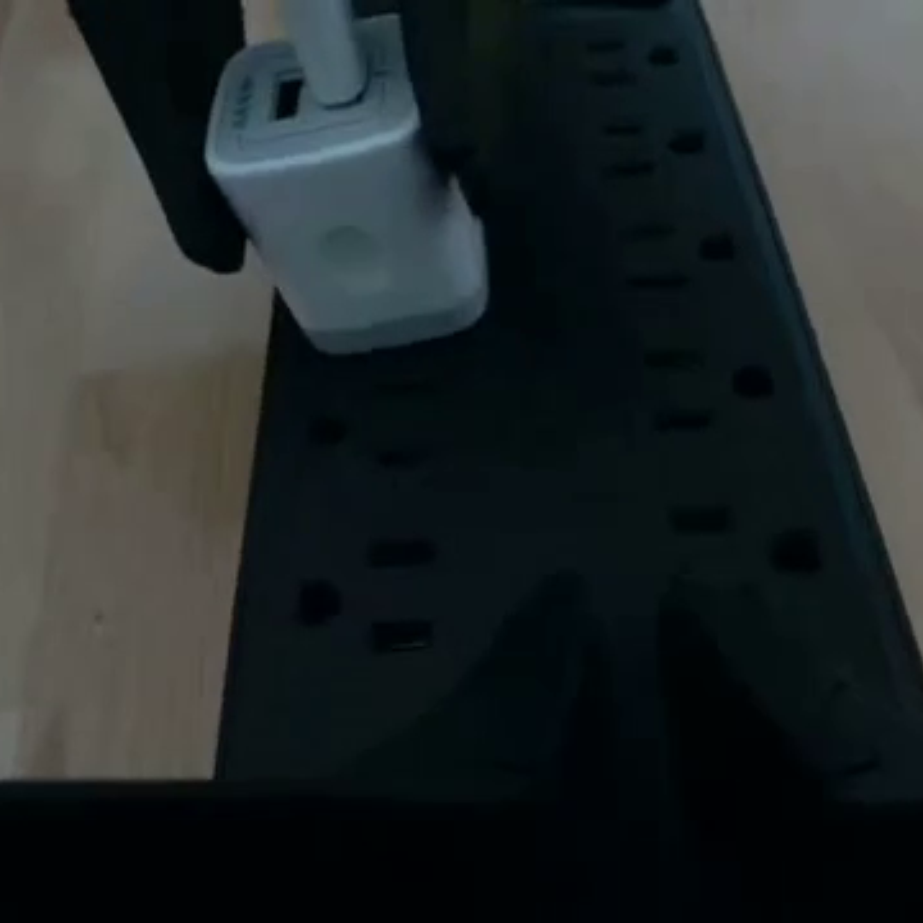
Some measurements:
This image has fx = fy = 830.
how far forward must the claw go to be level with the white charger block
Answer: approx. 30 millimetres
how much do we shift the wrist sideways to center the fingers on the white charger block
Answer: 36 millimetres to the left
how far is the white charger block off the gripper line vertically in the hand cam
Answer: 46 millimetres up
